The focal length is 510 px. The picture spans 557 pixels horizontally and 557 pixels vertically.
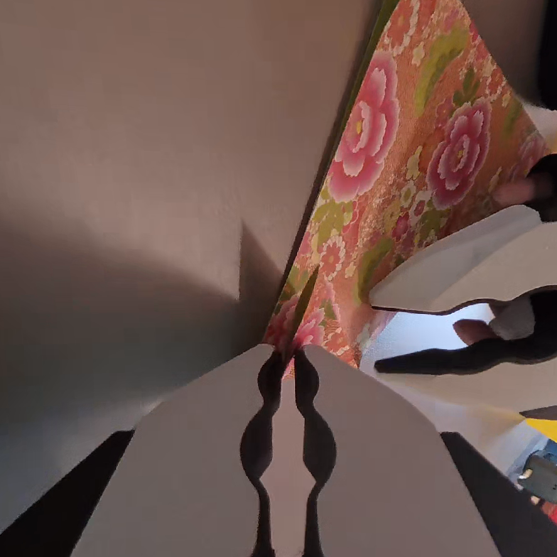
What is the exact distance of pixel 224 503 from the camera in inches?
2.94

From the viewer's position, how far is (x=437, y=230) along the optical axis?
7.71 inches

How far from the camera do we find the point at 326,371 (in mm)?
112

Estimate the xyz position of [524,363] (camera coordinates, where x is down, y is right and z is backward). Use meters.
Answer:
(0.031, 0.086, -0.169)

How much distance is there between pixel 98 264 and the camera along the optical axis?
0.330 ft

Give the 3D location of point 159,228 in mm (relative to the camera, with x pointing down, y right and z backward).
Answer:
(-8, -24, -108)

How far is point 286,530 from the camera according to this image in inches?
7.78

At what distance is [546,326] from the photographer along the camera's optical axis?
0.18m

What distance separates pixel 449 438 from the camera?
0.293 ft

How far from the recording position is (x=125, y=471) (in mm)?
82

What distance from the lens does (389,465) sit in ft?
0.27
